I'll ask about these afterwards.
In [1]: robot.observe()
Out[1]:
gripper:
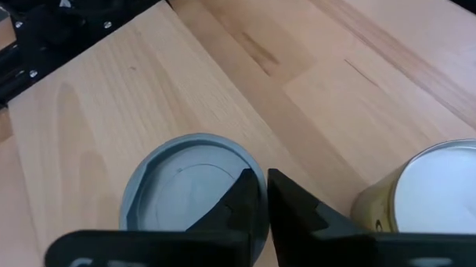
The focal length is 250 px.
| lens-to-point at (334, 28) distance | 27 cm. |
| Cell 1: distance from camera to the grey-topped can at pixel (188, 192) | 12 cm. |
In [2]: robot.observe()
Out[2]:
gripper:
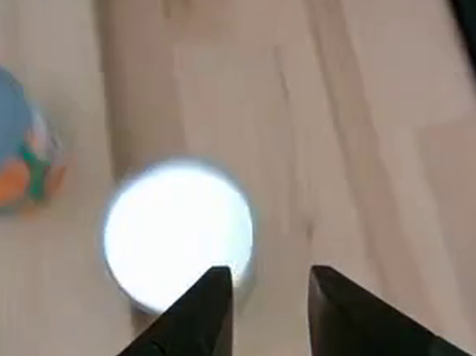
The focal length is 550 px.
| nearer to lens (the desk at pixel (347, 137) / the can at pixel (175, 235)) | The can. |
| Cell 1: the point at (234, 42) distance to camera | 29 cm. |
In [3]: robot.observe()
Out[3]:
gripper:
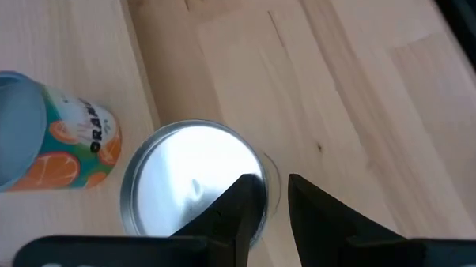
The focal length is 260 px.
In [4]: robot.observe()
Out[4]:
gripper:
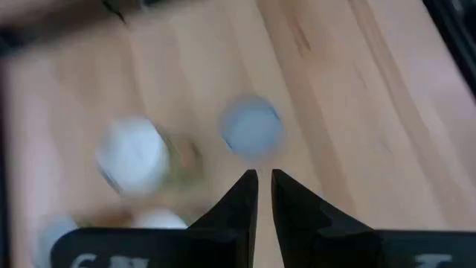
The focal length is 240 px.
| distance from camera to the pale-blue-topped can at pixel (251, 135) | 25 cm. |
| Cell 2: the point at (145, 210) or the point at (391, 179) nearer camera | The point at (145, 210). |
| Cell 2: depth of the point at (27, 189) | 26 cm. |
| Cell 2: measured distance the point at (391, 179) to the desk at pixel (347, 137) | 4 cm. |
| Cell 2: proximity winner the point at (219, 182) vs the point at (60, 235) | The point at (219, 182). |
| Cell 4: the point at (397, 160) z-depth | 31 cm. |
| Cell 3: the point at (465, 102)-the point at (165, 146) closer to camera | The point at (165, 146). |
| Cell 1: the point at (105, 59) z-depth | 25 cm. |
